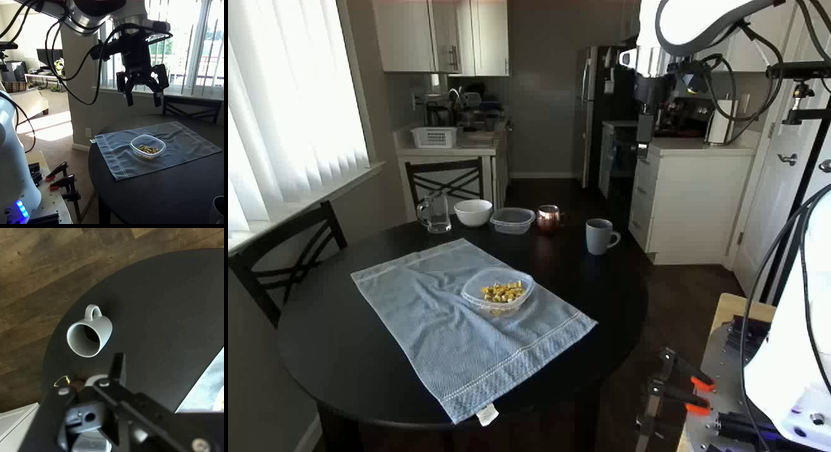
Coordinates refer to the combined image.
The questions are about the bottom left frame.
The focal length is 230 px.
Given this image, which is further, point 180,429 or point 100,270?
point 100,270

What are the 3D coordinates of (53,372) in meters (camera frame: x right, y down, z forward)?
(-0.188, 0.109, 0.787)

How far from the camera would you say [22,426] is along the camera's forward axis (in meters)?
1.64

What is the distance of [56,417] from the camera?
0.312 ft

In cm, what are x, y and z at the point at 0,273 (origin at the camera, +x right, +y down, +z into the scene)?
(-73.4, -44.5, 165.8)

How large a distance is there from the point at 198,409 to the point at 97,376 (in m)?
0.32

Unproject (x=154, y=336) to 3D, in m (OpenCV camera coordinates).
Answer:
(0.115, -0.010, 0.608)

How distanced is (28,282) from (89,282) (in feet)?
1.43

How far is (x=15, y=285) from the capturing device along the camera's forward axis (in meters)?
1.65

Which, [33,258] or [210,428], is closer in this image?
[210,428]

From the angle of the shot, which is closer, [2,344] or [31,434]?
[31,434]

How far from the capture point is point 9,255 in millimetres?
1578

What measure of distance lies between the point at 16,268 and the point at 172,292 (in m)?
1.34

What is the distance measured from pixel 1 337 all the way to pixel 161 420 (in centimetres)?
199.1

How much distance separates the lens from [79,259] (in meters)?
1.42

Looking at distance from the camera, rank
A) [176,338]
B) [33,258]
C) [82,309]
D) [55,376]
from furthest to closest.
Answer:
[33,258], [55,376], [82,309], [176,338]

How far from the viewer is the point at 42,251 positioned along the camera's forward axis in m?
1.48

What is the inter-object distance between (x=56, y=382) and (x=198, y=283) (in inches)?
20.75

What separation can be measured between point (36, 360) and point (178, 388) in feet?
4.71

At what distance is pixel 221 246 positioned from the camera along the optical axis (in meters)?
1.11

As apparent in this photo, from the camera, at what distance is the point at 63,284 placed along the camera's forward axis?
1.52 meters

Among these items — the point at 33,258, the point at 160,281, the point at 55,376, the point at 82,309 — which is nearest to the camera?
the point at 160,281

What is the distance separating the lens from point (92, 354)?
0.56 meters
